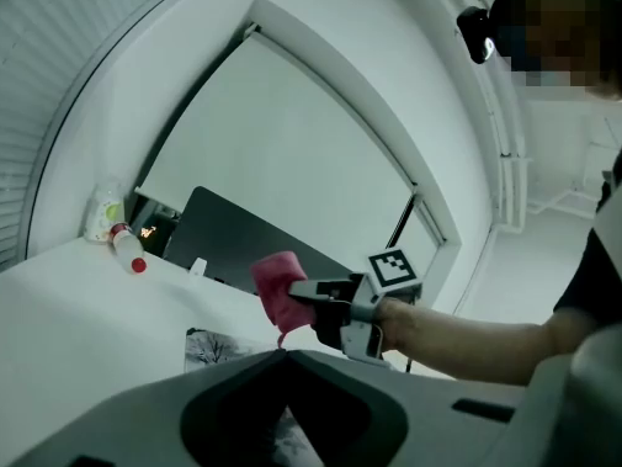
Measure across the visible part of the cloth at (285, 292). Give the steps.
Real span ≈ 12.7 cm
Opposite edges: (271, 255), (298, 326)
Span in pixels = √((298 − 271)² + (326 − 255)²) = 76 px
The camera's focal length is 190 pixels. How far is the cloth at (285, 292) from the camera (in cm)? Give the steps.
Distance = focal length × real span ÷ span in pixels = 190 × 12.7 ÷ 76 = 31.8 cm
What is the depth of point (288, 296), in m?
0.297
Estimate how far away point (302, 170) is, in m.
0.766
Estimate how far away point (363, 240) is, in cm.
103.0
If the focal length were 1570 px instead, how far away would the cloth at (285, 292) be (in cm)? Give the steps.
Distance = focal length × real span ÷ span in pixels = 1570 × 12.7 ÷ 76 = 262.4 cm
